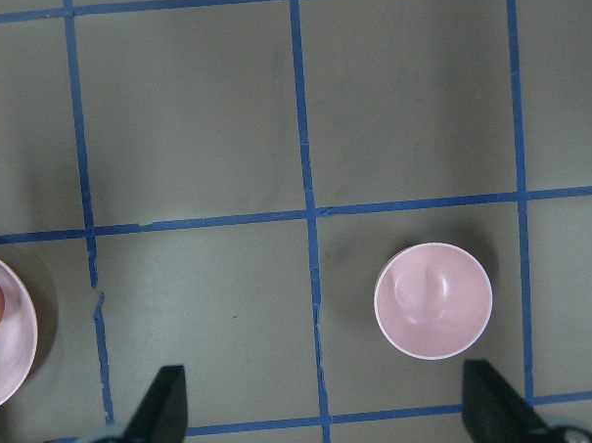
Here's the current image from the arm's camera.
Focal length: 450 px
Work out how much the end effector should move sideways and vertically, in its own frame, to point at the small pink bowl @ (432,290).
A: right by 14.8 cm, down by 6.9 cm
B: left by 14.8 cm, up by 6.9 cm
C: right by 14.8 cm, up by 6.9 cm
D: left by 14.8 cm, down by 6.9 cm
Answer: A
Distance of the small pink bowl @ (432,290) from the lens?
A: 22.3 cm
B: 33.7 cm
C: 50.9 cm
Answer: C
